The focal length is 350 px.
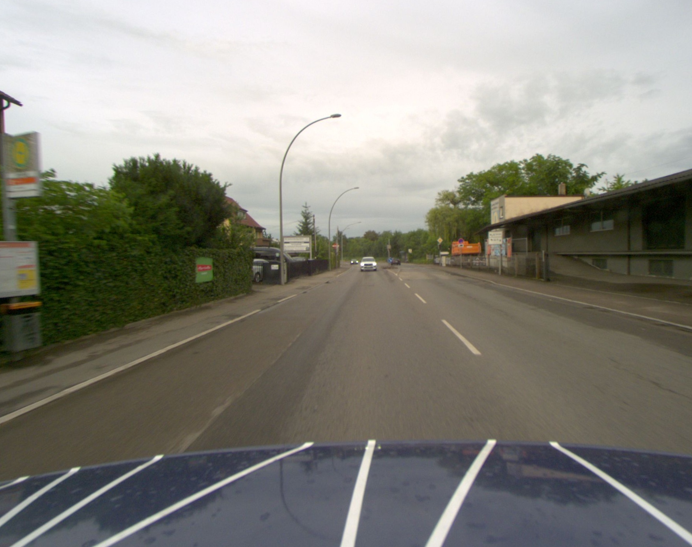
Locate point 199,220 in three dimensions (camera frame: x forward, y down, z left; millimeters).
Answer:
(11739, -1699, 4664)

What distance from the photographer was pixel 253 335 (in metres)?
8.35

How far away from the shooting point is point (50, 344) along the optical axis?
675 centimetres

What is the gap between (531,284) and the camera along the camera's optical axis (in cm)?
1941

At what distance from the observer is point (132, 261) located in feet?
28.2

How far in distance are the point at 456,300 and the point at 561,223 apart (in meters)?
18.9

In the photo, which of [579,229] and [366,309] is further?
[579,229]

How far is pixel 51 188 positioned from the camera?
6.99m

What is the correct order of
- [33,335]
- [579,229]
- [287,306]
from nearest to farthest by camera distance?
[33,335], [287,306], [579,229]

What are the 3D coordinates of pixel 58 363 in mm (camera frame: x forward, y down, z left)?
(6366, 1482, 4755)

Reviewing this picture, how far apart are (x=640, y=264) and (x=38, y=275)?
78.9ft

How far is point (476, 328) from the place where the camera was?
818 centimetres

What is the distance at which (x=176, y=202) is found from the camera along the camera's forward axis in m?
11.8

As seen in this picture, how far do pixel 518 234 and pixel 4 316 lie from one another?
37625 mm

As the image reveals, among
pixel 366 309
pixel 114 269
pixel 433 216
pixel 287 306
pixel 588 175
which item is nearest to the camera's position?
pixel 114 269

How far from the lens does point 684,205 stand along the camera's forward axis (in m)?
15.4

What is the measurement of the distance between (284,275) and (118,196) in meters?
11.8

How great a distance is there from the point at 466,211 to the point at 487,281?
107 ft

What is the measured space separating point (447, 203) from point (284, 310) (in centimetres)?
5262

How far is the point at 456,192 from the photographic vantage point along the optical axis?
5574 cm

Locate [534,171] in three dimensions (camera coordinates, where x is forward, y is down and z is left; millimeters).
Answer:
(45253, -13680, -25345)

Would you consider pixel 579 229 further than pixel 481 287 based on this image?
Yes

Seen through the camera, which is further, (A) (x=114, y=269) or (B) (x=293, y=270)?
(B) (x=293, y=270)
